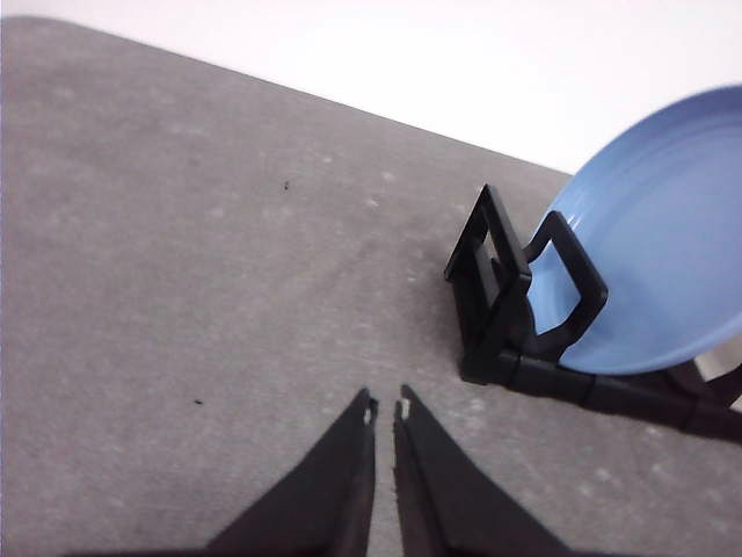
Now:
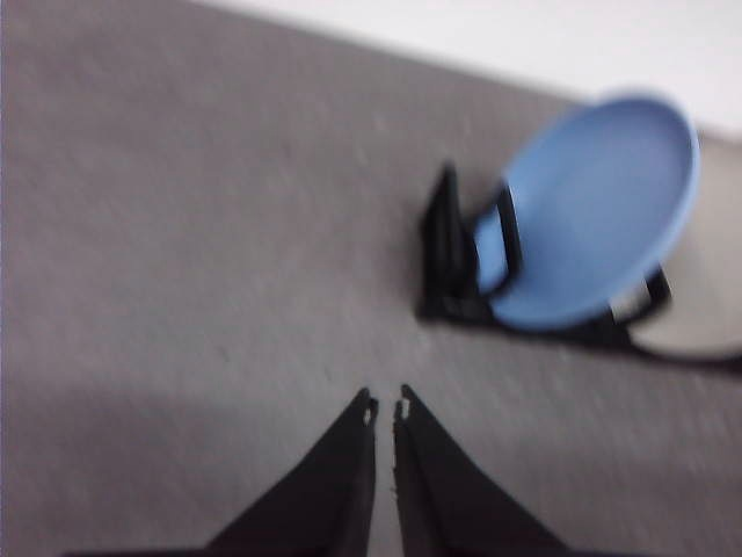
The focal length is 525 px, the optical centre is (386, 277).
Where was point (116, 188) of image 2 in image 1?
[70, 200]
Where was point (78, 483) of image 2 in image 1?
out of view
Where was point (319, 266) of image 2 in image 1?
[328, 303]
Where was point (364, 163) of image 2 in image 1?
[375, 207]
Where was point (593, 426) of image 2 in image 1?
[716, 521]
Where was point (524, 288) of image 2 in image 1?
[595, 334]
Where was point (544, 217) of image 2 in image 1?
[603, 256]
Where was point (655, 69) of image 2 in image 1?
hidden
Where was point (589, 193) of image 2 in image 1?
[659, 222]
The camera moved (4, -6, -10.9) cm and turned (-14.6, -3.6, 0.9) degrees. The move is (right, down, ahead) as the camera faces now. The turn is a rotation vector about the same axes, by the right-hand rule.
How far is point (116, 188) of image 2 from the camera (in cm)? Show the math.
Same point in image 1: (70, 200)
Lens distortion: small
Corrected for the turn = (70, 200) rotated by (14.6, 3.6, -0.9) degrees = (91, 66)
Parallax in y = 66 - 188 = -122 px
Pixels from centre = 66 - 277 = -211 px
Depth = (focal length * move down - pixels from centre * move ahead) / parallax = (525 * (-6) - (-211) * (-10.9)) / (-122) = (-3150 - 2299.9) / (-122) = -5449.9 / (-122) = 44.7 cm
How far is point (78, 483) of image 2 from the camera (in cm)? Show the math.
Same point in image 1: out of view, so can't triangulate
Depth ~ 29.7 cm
